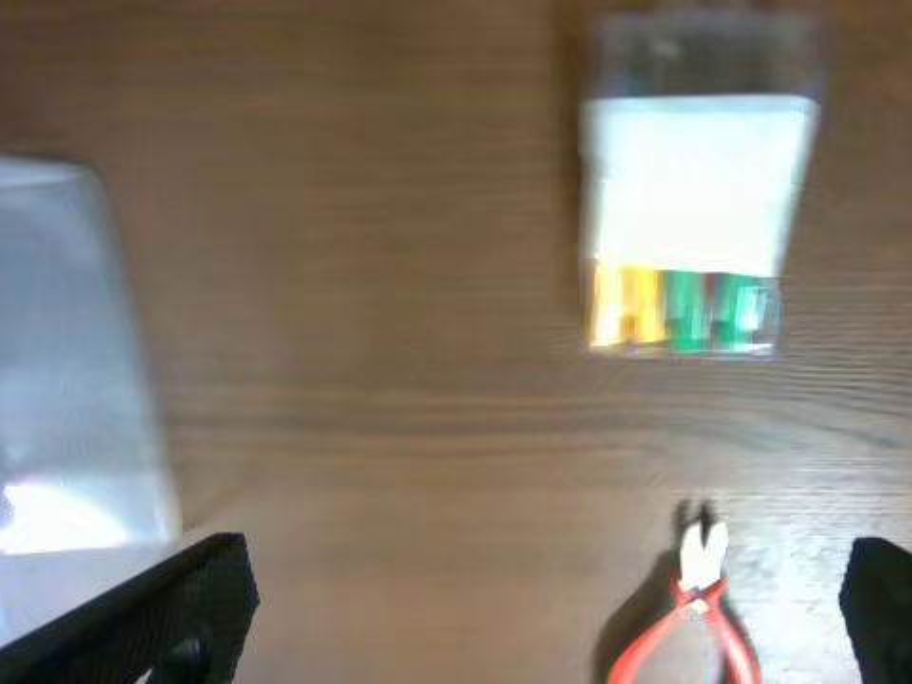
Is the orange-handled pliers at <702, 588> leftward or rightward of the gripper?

Right, as far as I can tell.

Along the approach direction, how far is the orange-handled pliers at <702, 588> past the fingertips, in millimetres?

About 124 millimetres, forward only.

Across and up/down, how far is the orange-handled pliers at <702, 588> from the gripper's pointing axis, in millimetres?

The gripper should go 68 millimetres to the right and 135 millimetres down.

